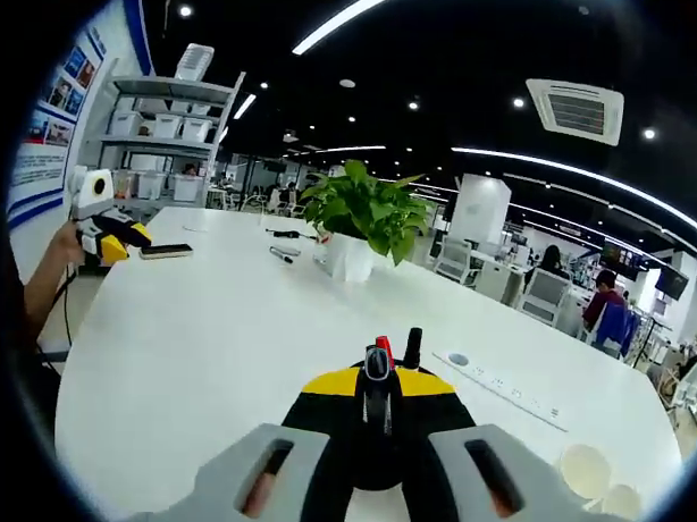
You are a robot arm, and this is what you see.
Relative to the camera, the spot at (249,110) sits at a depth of 413 centimeters.
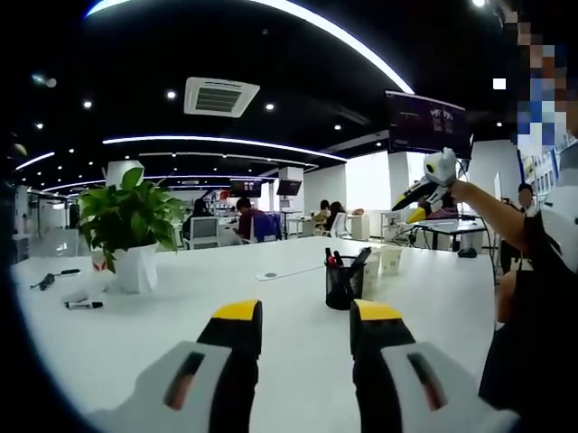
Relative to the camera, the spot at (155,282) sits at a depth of 43 centimeters.
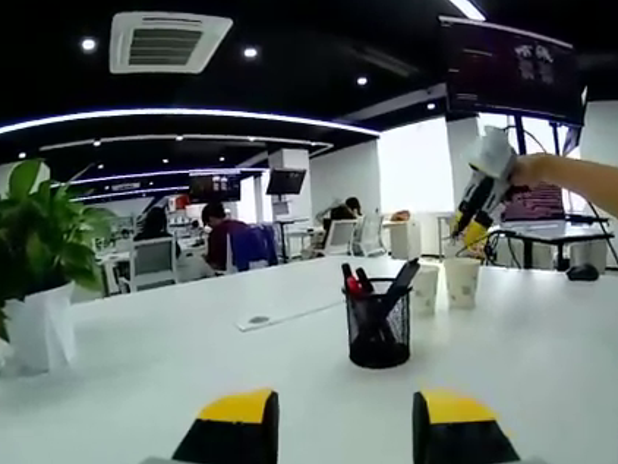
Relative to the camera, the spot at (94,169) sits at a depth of 537 centimeters.
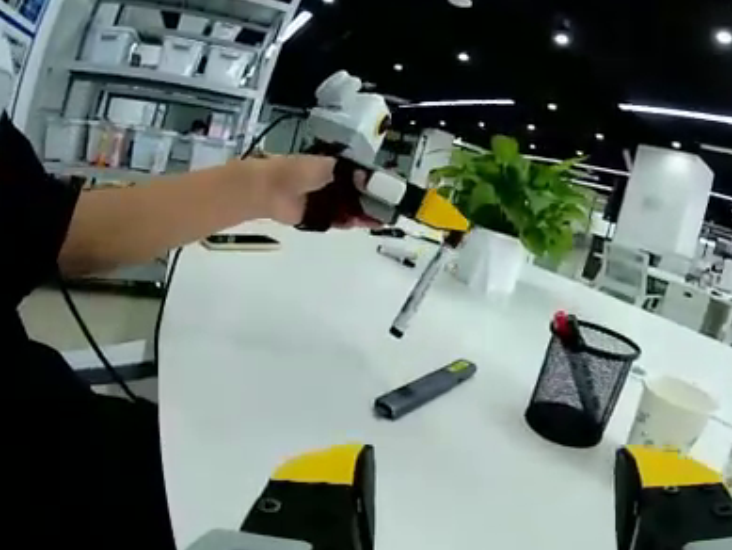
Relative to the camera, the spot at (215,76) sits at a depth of 210 centimeters.
